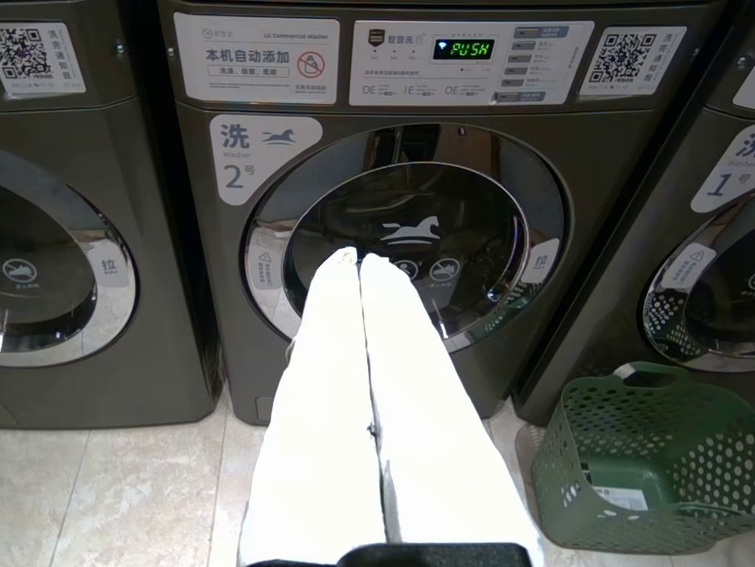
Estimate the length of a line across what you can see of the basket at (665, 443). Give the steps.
Physical size ~ 40.2 cm
Endpoints: (665, 366), (665, 554)
Size in the image = 554 - 366 = 188 px
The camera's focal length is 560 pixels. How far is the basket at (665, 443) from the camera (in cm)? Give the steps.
Depth = focal length * physical size / size in the image = 560 * 40.2 / 188 = 119.7 cm
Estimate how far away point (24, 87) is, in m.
0.694
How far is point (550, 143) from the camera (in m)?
0.773
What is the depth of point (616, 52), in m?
0.673
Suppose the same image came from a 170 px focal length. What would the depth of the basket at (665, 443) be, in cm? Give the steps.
Depth = focal length * physical size / size in the image = 170 * 40.2 / 188 = 36.4 cm
